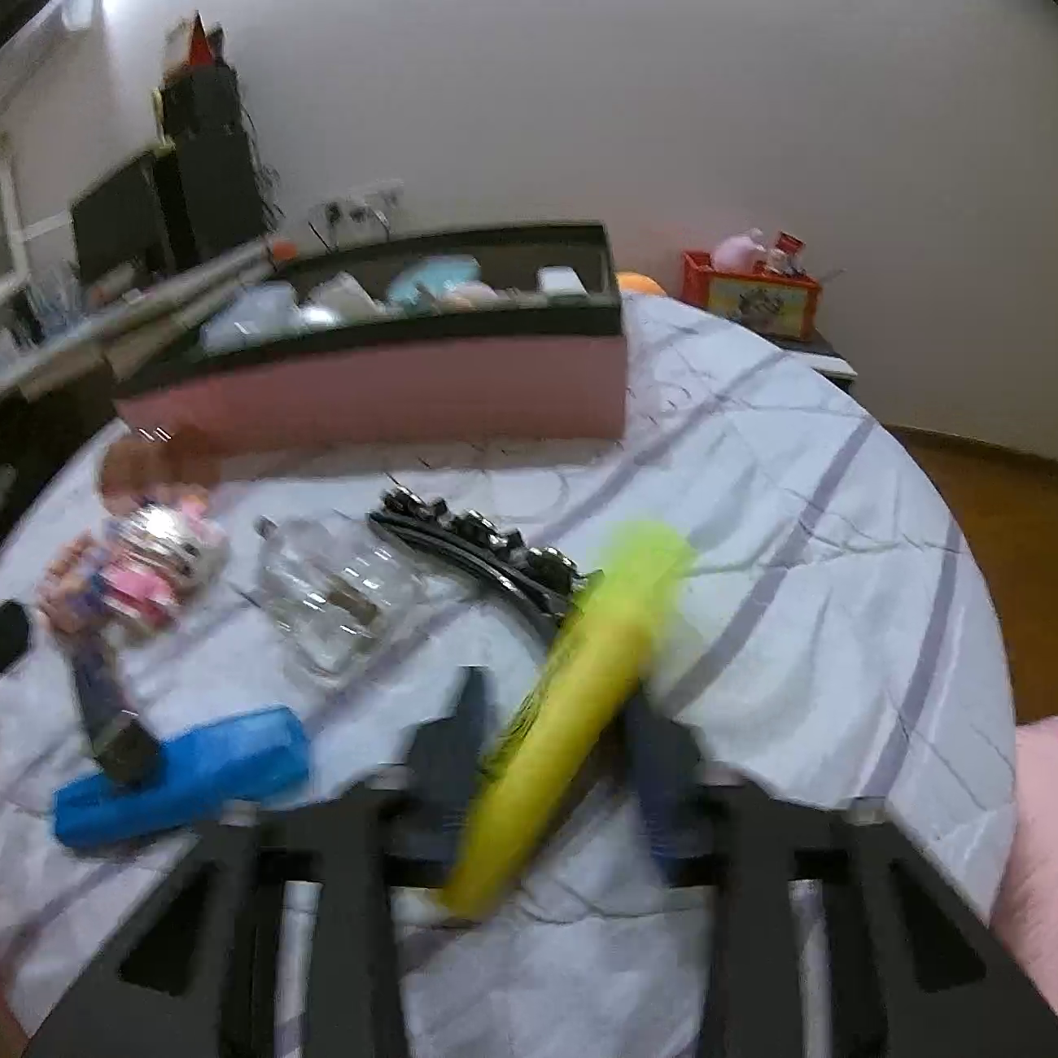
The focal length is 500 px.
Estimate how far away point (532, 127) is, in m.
0.885
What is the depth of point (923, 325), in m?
1.115
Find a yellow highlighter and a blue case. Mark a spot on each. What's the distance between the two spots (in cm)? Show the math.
Yellow highlighter: pixel (602, 648), depth ≈ 10.2 cm
Blue case: pixel (255, 754), depth ≈ 10.0 cm
Difference across the image ≈ 8.7 cm
Depth difference = 10.2 - 10.0 = 0.2 cm
Straight-line distance = √(difference across the image² + depth difference²) = √(8.7² + 0.2²) = 8.7 cm
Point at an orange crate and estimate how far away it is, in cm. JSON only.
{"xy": [779, 306], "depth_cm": 98.8}
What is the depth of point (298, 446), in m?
0.215
